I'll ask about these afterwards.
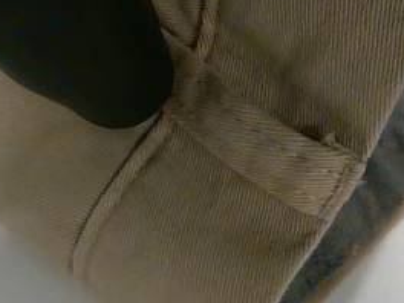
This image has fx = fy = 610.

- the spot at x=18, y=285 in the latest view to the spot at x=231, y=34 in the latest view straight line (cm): 7.3
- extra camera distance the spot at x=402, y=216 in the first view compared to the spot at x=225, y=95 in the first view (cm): 6.5
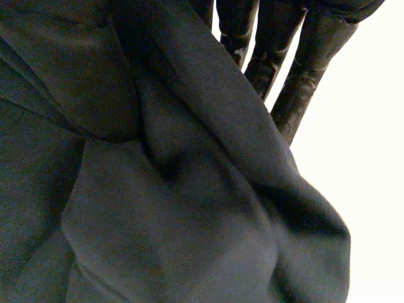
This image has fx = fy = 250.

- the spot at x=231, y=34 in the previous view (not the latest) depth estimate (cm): 10.6
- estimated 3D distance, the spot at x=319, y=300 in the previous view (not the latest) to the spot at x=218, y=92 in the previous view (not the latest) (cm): 6.9
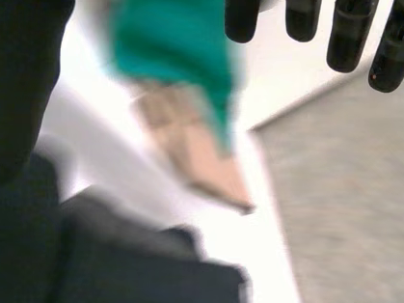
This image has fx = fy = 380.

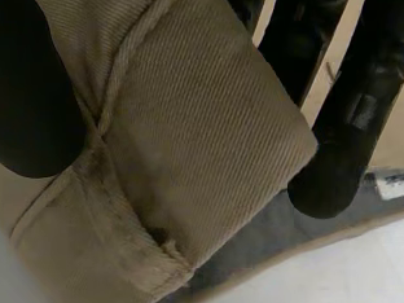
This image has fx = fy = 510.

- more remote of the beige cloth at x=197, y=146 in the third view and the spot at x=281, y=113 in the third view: spot at x=281, y=113 in the third view
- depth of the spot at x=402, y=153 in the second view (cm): 38.6
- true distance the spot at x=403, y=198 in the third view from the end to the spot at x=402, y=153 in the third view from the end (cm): 6.9
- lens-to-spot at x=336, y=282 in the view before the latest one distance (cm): 62.6
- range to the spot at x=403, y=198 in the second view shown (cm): 37.9
